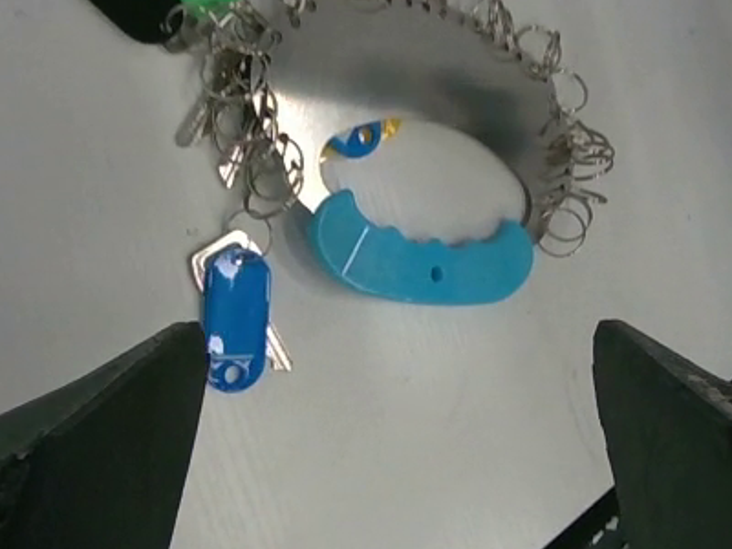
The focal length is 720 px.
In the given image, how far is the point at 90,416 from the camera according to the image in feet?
0.318

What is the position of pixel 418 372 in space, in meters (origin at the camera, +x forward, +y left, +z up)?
(0.288, -0.021, -0.039)

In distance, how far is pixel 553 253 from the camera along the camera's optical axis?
1.085 ft

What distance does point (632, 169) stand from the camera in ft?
1.197

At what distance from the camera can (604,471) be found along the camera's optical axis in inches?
13.95

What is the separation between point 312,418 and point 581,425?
0.149 m

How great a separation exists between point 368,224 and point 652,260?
0.191m

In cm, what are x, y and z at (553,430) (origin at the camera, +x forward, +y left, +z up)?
(33.3, -8.8, -7.3)

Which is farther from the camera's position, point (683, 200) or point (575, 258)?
point (683, 200)

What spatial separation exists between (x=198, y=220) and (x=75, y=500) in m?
0.152

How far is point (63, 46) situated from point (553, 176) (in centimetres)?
21.4

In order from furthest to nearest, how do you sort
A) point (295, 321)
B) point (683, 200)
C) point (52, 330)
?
point (683, 200), point (295, 321), point (52, 330)

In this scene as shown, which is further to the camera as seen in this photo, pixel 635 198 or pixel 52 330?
pixel 635 198

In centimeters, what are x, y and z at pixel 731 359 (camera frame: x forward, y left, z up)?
(42.1, -22.1, -5.2)

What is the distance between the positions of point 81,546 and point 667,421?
0.082 m

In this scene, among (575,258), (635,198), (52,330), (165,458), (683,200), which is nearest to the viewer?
(165,458)

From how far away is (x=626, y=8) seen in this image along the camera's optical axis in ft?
1.187

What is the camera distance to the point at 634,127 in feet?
1.199

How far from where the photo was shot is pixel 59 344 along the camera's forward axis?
0.702ft

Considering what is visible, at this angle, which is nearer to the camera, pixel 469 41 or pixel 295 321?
pixel 295 321

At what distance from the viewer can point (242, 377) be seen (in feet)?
0.797

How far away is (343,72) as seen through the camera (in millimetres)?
260

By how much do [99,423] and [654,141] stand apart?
350mm
